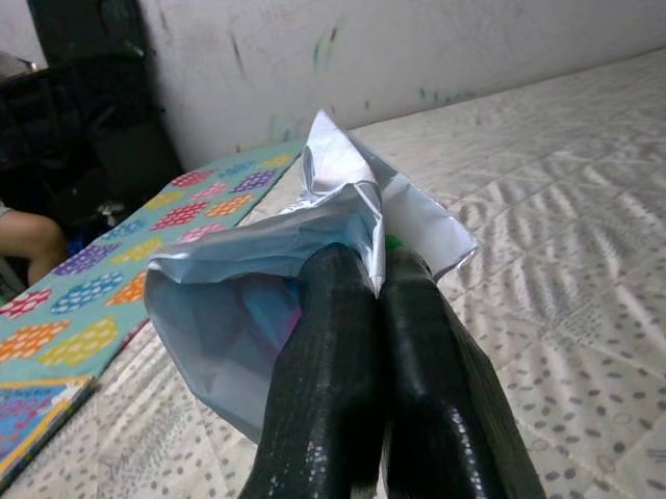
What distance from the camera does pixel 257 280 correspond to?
0.335 feet

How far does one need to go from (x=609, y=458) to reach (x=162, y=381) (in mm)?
414

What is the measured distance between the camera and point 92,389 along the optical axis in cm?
49.5

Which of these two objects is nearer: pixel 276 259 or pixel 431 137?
pixel 276 259

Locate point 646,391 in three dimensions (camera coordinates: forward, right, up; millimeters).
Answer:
(286, 212, -96)

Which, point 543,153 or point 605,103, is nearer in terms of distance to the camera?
point 543,153

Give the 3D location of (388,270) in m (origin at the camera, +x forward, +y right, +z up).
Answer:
(0.086, 0.011, -0.005)

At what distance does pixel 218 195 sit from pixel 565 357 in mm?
946

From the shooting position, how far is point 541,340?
1.156 ft

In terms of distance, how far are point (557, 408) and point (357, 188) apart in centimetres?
27.6

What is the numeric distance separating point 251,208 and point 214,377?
0.868m

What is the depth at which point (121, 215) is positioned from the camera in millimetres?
1384

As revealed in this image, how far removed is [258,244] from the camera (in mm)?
94

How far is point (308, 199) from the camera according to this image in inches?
4.35

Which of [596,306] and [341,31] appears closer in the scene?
[596,306]

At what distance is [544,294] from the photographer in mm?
400

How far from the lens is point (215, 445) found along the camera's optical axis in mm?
359
